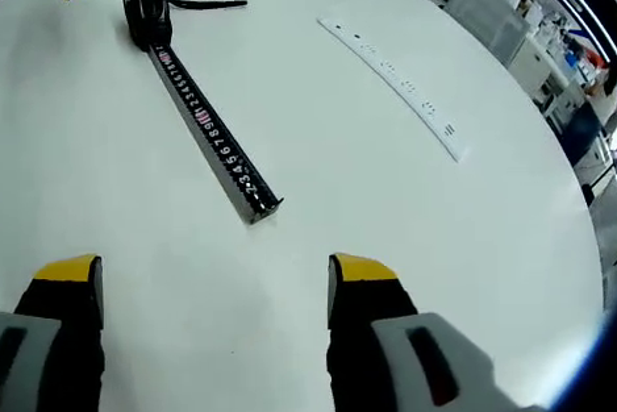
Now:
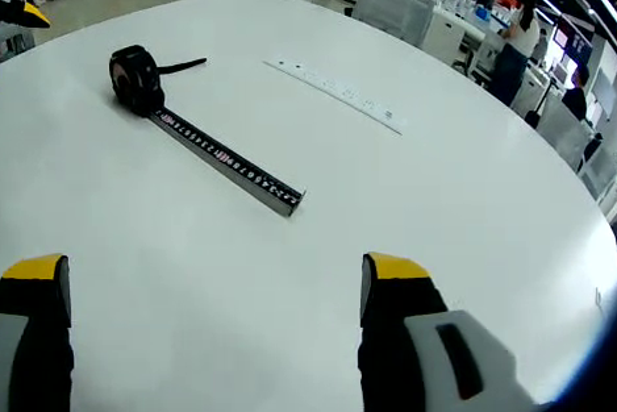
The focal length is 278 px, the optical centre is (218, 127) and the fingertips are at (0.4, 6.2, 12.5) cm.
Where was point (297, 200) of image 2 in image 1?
[269, 207]
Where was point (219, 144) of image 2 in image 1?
[205, 100]
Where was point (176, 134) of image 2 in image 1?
[166, 78]
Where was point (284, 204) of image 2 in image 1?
[248, 206]
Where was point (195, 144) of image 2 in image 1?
[179, 93]
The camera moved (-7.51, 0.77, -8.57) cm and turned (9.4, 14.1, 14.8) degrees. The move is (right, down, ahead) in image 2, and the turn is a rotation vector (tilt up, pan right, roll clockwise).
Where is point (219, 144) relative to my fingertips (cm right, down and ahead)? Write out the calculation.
Same point in image 1: (205, 100)
Lens distortion: small
Corrected for the turn = (205, 100) rotated by (-9.4, -14.1, -14.8) degrees = (134, 159)
Disparity in x = 134 - 219 = -85 px
Pixels from centre = 134 - 218 = -84 px
Depth = (focal length × move right - pixels from centre × move ahead) / disparity = (278 × (-7.51) - (-84) × (-8.57)) / (-85) = (-2087.78 - 719.88) / (-85) = -2807.66 / (-85) = 33.0 cm
Right of the camera = (x - centre x) × depth / focal length = (219 - 218) × 33.0 / 278 = 0.1 cm
Down from the camera = (y - centre y) × depth / focal length = (144 - 127) × 33.0 / 278 = 2.0 cm
Offset = (right, down, depth) - fingertips = (0.1, 2.0, 33.0) - (0.4, 6.2, 12.5) = (-0.3, -4.2, 20.5) cm
Would closing now pinch that exact spot? no
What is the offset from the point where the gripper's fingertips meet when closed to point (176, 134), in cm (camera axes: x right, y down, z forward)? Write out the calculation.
Same point in image 1: (166, 78)
Lens distortion: small
Corrected for the turn = (166, 78) rotated by (-9.4, -14.1, -14.8) degrees = (86, 147)
Disparity in x = 86 - 176 = -90 px
Pixels from centre = 86 - 218 = -132 px
Depth = (focal length × move right - pixels from centre × move ahead) / disparity = (278 × (-7.51) - (-132) × (-8.57)) / (-90) = (-2087.78 - 1131.24) / (-90) = -3219.02 / (-90) = 35.8 cm
Right of the camera = (x - centre x) × depth / focal length = (176 - 218) × 35.8 / 278 = -5.4 cm
Down from the camera = (y - centre y) × depth / focal length = (134 - 127) × 35.8 / 278 = 0.9 cm
Offset = (right, down, depth) - fingertips = (-5.4, 0.9, 35.8) - (0.4, 6.2, 12.5) = (-5.8, -5.3, 23.3) cm
Would closing now pinch that exact spot? no
